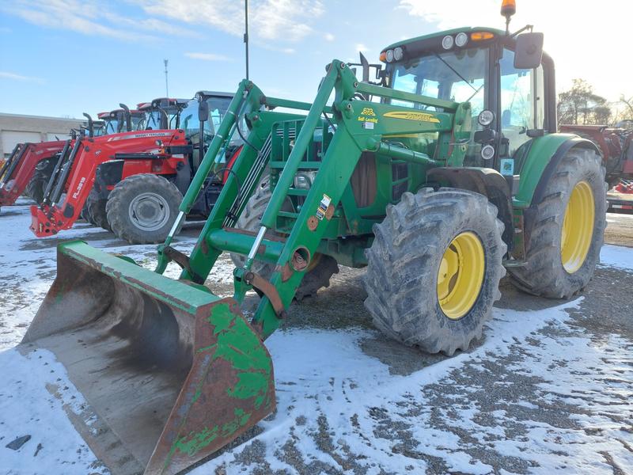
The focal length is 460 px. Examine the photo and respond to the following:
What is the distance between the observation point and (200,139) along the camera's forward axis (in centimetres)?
864

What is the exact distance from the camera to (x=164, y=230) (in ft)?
26.9

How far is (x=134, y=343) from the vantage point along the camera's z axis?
3.19 meters

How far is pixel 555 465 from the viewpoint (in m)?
2.14

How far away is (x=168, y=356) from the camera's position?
2.92 m

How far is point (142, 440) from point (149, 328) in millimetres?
1079

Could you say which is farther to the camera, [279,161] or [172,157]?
[172,157]

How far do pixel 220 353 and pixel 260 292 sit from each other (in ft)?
2.50

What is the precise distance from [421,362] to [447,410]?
61 cm

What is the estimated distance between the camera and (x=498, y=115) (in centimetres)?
409

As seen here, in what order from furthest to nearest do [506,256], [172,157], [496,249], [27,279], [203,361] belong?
[172,157] → [27,279] → [506,256] → [496,249] → [203,361]

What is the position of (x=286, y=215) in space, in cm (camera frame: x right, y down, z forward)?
(-24, -17, 359)

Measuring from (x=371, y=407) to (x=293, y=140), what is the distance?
218 centimetres

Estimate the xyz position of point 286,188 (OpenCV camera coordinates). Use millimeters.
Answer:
(-190, -304, 2871)

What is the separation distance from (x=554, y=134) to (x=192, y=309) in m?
4.15

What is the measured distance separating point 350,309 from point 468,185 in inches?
61.3

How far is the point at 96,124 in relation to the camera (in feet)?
52.1

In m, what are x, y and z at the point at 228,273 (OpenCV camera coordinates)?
(-1.11, 0.45, 5.79)

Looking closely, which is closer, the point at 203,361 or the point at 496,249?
the point at 203,361

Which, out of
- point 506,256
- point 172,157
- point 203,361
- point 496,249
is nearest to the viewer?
point 203,361

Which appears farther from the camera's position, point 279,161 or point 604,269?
point 604,269

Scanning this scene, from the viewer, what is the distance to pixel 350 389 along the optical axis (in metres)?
2.81

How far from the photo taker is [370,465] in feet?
7.01
